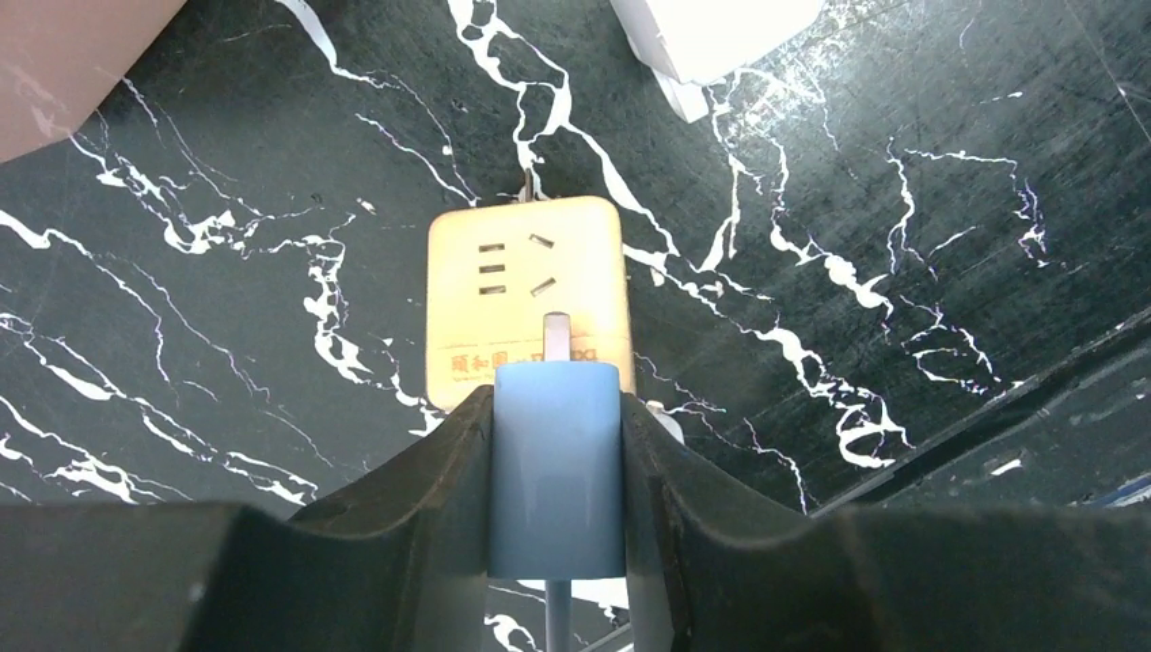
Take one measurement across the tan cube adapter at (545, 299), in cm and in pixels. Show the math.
Actual span: about 5.5 cm
Endpoints: (428, 311), (626, 292)
Apparent span = sqrt((626 - 428)^2 + (311 - 292)^2) = 199 px
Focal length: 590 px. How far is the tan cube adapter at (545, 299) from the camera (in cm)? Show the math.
Depth = focal length * actual span / apparent span = 590 * 5.5 / 199 = 16.3 cm
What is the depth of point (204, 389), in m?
0.259
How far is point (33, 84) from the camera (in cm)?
19.4
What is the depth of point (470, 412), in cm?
12.2
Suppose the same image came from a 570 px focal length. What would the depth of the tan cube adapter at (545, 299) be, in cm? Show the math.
Depth = focal length * actual span / apparent span = 570 * 5.5 / 199 = 15.8 cm
